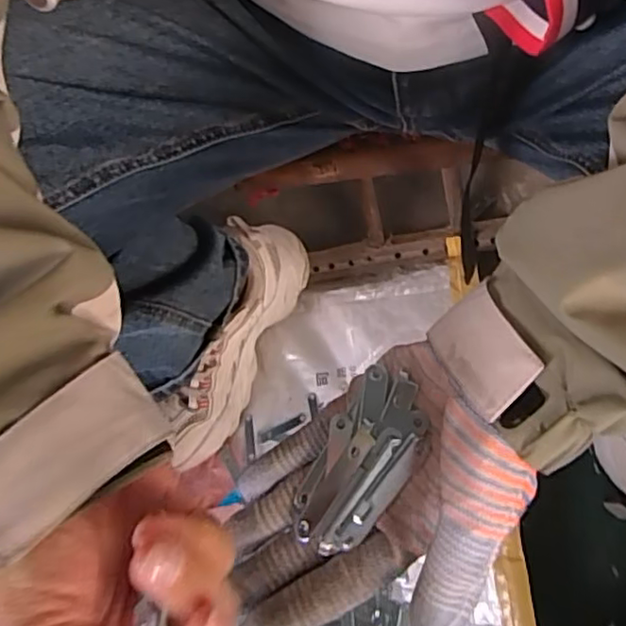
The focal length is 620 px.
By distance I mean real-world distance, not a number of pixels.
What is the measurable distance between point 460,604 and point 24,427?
0.547 ft

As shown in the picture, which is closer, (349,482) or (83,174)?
(349,482)

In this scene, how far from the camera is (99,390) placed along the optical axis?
0.735ft

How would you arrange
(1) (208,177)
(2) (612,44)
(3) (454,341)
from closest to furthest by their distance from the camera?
1. (3) (454,341)
2. (2) (612,44)
3. (1) (208,177)

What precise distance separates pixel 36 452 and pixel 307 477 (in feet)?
0.381

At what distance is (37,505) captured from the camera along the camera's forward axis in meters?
0.201

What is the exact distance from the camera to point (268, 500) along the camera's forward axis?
28.8 cm

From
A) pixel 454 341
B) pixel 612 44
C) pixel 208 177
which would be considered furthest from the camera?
pixel 208 177

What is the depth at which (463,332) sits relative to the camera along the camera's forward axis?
0.251 metres

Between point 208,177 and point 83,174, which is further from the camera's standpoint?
point 208,177

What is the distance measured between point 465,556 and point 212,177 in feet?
0.887

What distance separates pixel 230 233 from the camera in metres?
0.597

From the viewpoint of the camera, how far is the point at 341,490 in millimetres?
274

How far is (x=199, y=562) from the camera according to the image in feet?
0.666

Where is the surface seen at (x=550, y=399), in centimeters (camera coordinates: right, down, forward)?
(9.0, 3.1, 23.0)

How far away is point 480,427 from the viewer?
0.793 ft

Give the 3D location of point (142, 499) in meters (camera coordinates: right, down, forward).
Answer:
(-0.055, 0.059, 0.231)

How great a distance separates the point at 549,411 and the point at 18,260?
19.4cm

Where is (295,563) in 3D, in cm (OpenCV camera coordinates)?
(-0.5, 9.9, 27.7)

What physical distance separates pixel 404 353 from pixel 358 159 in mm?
245

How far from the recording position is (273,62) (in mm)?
377

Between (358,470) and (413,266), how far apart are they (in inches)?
16.90
